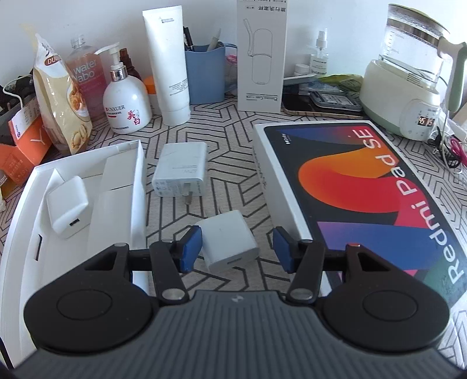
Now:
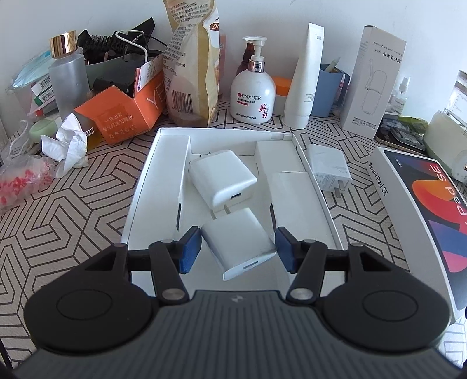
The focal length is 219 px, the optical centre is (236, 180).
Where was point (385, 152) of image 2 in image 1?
[267, 128]
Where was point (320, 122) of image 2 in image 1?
[212, 108]
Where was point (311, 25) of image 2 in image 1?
[147, 12]
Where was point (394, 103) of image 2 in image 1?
[313, 63]
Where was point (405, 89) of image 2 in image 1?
[324, 44]
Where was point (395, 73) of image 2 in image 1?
[282, 27]
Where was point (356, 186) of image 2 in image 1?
[227, 182]
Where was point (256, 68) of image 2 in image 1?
[118, 76]
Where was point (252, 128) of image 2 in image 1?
[127, 138]
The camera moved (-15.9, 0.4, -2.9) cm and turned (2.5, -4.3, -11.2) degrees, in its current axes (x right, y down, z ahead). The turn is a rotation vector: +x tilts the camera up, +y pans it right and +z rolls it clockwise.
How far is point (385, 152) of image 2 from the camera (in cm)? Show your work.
Same point in image 1: (267, 128)
Lens distortion: too large to triangulate
Estimated depth ≈ 26.8 cm
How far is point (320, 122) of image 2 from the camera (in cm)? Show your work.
Same point in image 1: (212, 108)
Lens distortion: too large to triangulate
Estimated depth ≈ 40.0 cm
